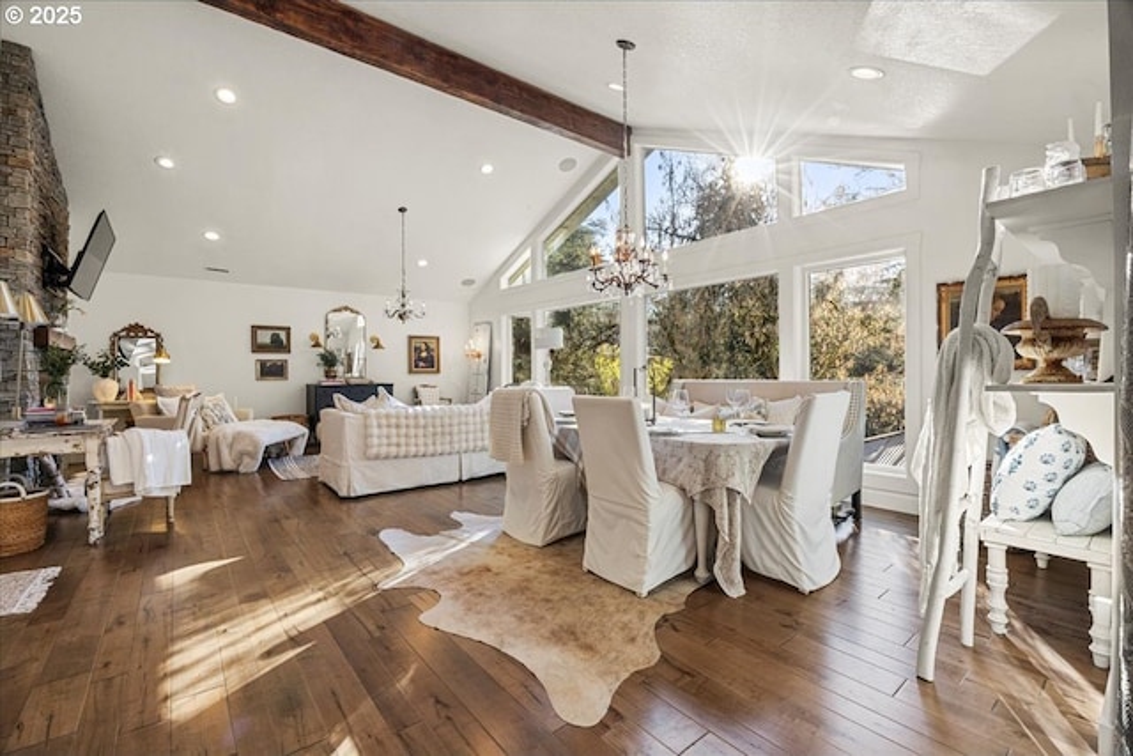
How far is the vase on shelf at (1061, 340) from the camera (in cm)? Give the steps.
Endpoints: (1002, 332), (1107, 328)
Real size ~ 30.9 cm
Size in the image = sqrt((1107 - 1002)**2 + (332 - 328)**2) = 105 px
Focal length ~ 530 px
Depth = focal length * real size / size in the image = 530 * 30.9 / 105 = 156.0 cm
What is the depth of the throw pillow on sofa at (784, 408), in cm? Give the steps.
Endpoints: (765, 406), (801, 406)
Real size ~ 27.0 cm
Size in the image = 801 - 765 = 36 px
Depth = focal length * real size / size in the image = 530 * 27.0 / 36 = 397.5 cm
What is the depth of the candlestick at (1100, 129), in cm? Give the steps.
Endpoints: (1101, 100), (1100, 157)
Real size ~ 16.6 cm
Size in the image = sqrt((1101 - 1100)**2 + (157 - 100)**2) = 57 px
Depth = focal length * real size / size in the image = 530 * 16.6 / 57 = 154.4 cm
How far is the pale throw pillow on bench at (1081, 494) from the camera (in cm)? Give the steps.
Endpoints: (1088, 464), (1088, 536)
Real size ~ 27.9 cm
Size in the image = 536 - 464 = 72 px
Depth = focal length * real size / size in the image = 530 * 27.9 / 72 = 205.4 cm
